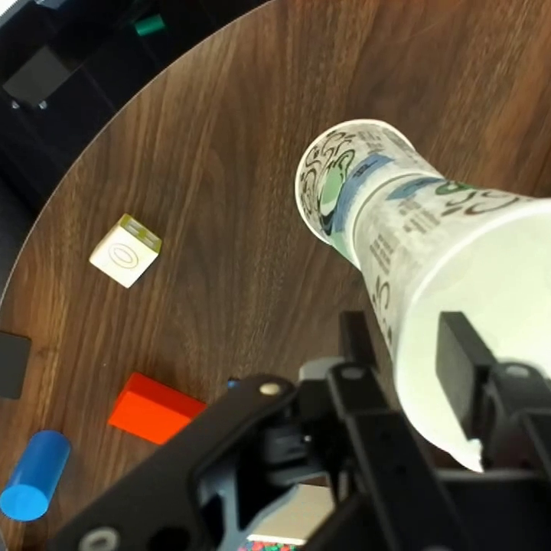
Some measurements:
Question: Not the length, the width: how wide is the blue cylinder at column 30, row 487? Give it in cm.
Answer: 3.1

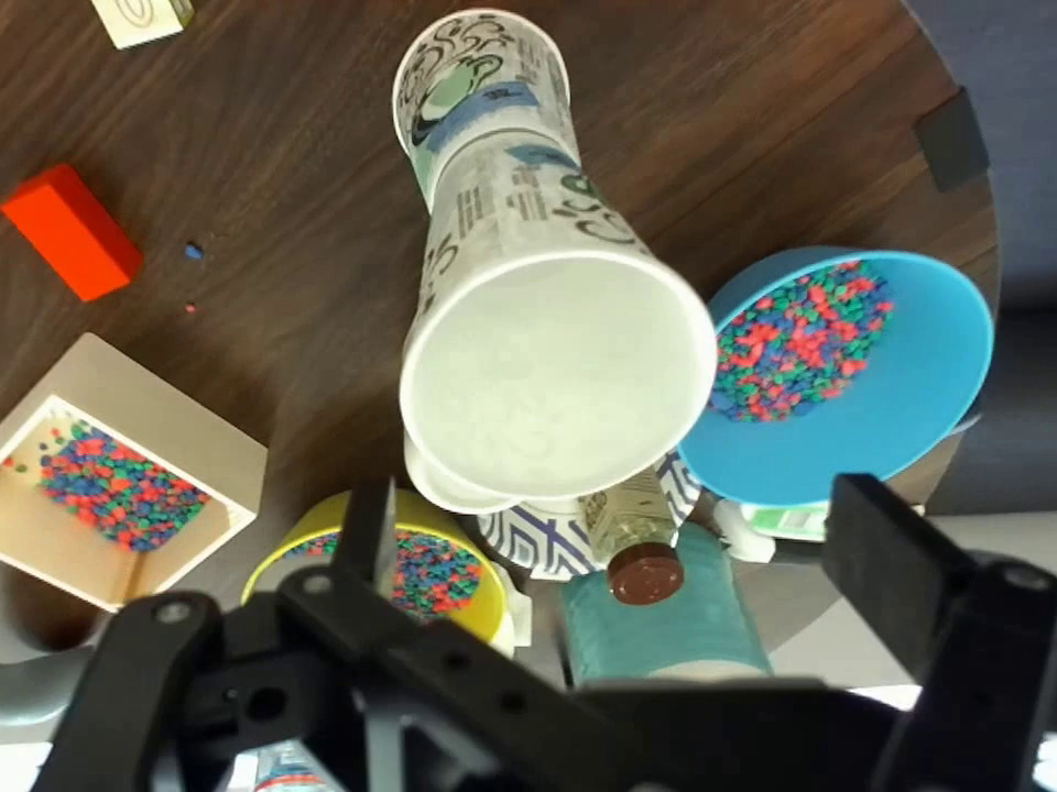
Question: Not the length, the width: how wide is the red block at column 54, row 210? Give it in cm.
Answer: 3.9

